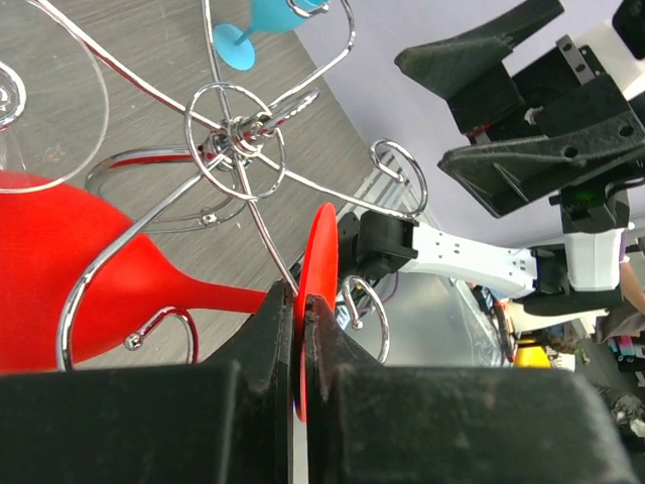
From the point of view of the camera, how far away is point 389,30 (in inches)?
29.03

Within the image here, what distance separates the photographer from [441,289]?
906 millimetres

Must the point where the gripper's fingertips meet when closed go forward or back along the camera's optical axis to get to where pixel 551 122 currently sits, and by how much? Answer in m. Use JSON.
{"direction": "forward", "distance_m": 0.157}

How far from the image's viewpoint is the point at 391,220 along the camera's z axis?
1.959 ft

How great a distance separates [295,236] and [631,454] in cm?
322.0

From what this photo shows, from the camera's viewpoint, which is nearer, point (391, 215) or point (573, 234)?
point (573, 234)

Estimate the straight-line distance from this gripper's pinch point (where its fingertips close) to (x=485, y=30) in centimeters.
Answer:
26.8

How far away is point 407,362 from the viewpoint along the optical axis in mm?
770

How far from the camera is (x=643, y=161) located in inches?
14.03

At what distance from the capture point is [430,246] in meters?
0.602

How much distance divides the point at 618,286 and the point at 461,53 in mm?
421

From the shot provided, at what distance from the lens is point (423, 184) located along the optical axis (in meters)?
0.893

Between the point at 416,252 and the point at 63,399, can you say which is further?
the point at 416,252

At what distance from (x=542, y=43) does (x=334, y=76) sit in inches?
13.75

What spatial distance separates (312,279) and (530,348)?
7.354ft

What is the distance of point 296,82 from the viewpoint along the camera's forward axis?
749 mm

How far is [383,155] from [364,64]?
18.1 centimetres

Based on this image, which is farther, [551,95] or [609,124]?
[551,95]

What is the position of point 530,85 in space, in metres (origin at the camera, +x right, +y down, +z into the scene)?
(0.159, -0.120, 0.334)

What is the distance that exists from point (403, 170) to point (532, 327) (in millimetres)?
519

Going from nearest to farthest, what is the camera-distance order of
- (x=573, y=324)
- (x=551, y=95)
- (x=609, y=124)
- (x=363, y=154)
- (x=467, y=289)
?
(x=609, y=124), (x=551, y=95), (x=363, y=154), (x=467, y=289), (x=573, y=324)

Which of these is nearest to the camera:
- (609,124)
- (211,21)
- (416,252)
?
(609,124)

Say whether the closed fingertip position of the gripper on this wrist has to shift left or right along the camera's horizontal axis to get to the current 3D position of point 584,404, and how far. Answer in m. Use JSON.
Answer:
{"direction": "right", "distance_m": 0.027}

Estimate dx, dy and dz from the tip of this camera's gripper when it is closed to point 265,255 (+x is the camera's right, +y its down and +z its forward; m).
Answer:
(-0.073, 0.000, 0.461)

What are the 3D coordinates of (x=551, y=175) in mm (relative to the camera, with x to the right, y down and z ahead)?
(154, -44, 296)

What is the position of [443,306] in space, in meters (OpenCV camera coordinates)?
(0.249, 0.132, 0.900)

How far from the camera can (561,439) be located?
0.031 meters
